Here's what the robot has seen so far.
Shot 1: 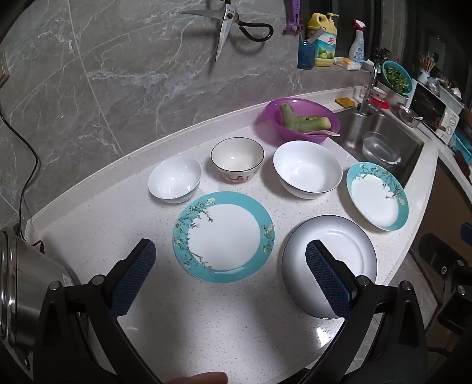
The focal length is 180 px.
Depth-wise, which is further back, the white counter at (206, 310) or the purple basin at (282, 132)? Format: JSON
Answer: {"value": "purple basin"}
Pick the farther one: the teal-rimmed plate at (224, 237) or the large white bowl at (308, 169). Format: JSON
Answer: {"value": "large white bowl"}
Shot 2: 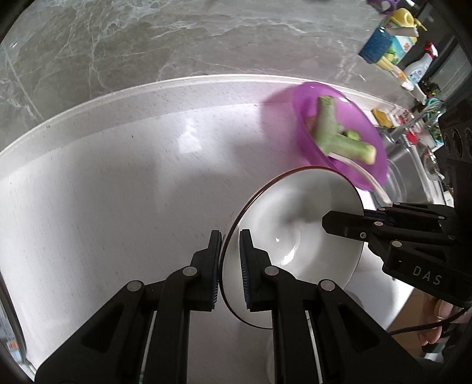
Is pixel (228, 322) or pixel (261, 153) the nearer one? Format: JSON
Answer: {"value": "pixel (228, 322)"}
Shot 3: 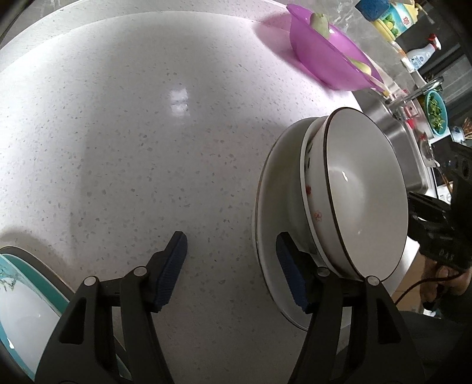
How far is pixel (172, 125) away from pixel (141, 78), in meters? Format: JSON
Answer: {"value_m": 0.057}
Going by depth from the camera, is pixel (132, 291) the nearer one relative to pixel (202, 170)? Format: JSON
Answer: {"value": true}
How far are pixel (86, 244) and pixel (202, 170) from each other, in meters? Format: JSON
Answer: {"value_m": 0.088}
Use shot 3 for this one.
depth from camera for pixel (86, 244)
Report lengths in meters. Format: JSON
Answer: {"value_m": 0.077}
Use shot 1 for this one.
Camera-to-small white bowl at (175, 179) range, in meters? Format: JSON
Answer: {"value_m": 0.464}
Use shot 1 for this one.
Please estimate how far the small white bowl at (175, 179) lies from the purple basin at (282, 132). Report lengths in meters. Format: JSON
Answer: {"value_m": 0.311}
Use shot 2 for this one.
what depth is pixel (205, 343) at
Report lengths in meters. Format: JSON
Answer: {"value_m": 0.166}
